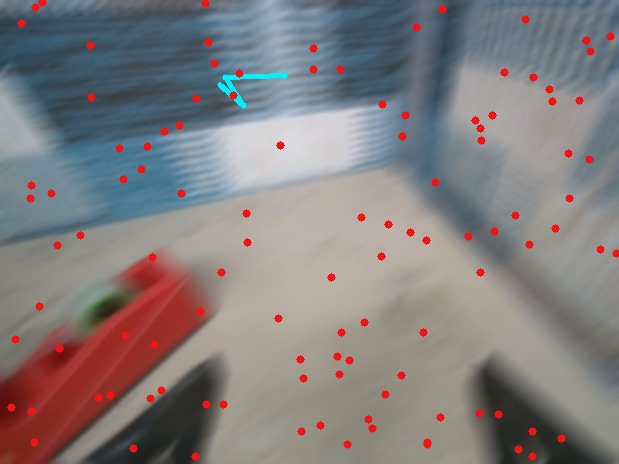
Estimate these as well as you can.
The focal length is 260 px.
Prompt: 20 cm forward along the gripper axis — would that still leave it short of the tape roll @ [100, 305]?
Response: Nope

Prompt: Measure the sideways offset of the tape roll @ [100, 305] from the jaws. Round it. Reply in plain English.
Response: The lateral move that lines the hand up with the tape roll @ [100, 305] is 20 cm left.

